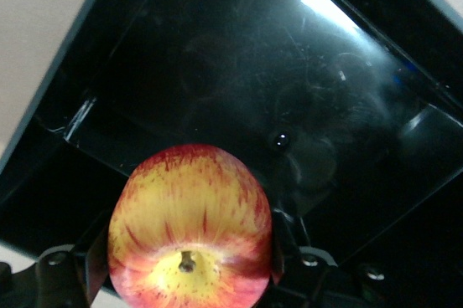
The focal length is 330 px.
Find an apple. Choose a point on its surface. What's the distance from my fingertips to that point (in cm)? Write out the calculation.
Where the fingertips would meet: at (192, 235), depth ≈ 16.4 cm
Apple: at (189, 230), depth ≈ 12.1 cm
Forward = object depth − fingertip depth = 12.1 − 16.4 = -4.3 cm
Right of the fingertips ≈ 0.2 cm
Down from the fingertips ≈ -1.8 cm
Straight-line distance = √(forward² + right² + down²) = √((-4.3)² + 0.2² + (-1.8)²) = 4.7 cm
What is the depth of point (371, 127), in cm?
26.7
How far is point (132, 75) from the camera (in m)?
0.252
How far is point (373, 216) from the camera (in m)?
0.306
